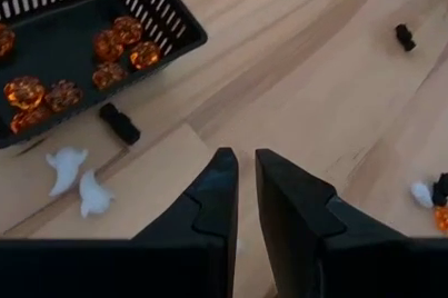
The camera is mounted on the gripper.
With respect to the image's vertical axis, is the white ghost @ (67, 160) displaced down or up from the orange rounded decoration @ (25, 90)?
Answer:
down
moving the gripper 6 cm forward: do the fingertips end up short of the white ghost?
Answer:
yes
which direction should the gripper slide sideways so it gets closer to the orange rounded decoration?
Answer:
left
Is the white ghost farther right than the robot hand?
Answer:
no
